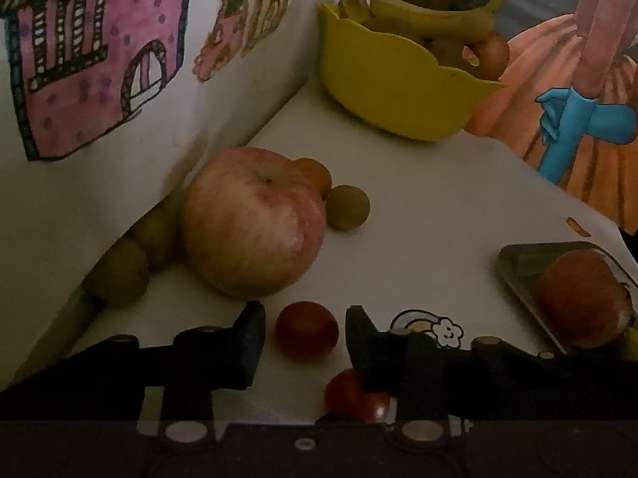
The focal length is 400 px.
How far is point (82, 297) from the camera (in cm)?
13.9
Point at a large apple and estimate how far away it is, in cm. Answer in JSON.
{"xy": [254, 220], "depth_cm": 15.1}
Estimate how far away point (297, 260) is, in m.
0.162
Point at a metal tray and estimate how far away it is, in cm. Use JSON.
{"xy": [525, 265], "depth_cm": 27.5}
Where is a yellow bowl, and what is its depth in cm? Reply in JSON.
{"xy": [387, 90], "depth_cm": 35.4}
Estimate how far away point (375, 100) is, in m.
0.368
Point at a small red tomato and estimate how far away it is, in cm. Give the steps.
Pixel: (306, 328)
Opposite edges: (306, 301), (306, 361)
Span in pixels = 361 - 301 = 60 px
True span ≈ 2.5 cm
Distance from the camera = focal length · true span / span in pixels = 400 · 2.5 / 60 = 16.7 cm
